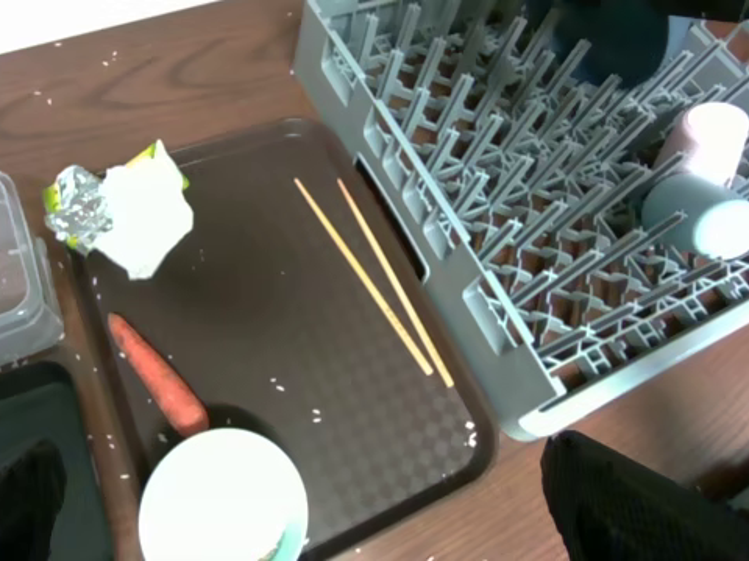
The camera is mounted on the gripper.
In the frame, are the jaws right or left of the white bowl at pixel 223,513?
right

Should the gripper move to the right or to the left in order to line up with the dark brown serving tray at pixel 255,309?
left

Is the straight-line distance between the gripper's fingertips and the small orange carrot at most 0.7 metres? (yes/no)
yes

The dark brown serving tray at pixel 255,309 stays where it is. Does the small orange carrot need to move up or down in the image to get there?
up

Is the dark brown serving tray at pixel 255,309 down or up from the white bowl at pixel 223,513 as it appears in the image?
up

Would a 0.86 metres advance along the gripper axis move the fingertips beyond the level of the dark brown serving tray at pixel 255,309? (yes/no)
yes

